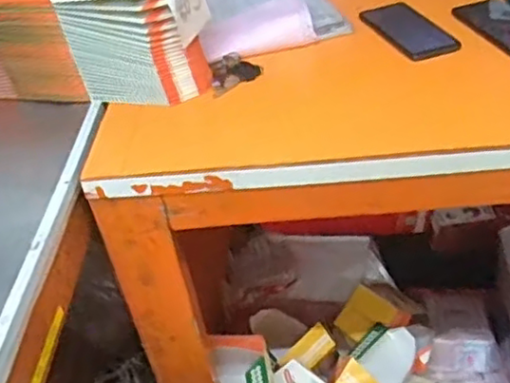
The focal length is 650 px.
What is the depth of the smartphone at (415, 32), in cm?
90.0
